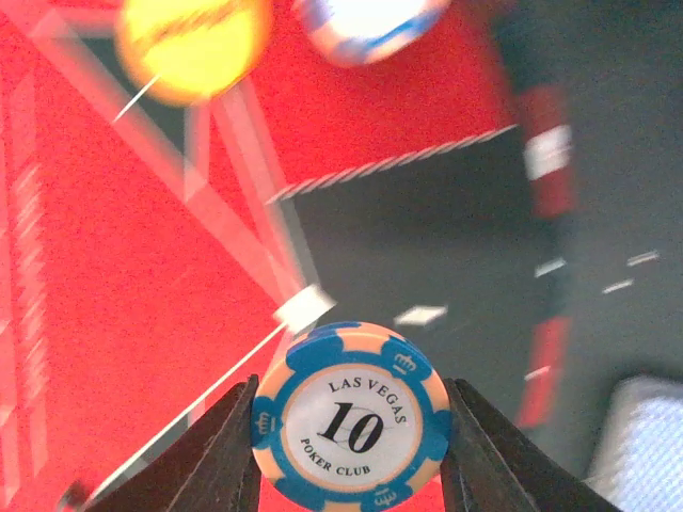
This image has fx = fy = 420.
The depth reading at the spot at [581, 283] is 16.0cm.
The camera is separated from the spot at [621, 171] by 15.4cm.
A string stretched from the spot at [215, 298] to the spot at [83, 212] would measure 6.1cm.
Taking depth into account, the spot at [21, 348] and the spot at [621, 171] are 24.7cm apart.
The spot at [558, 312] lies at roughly 16.1cm from the camera.
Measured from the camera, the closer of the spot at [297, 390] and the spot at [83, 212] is the spot at [297, 390].
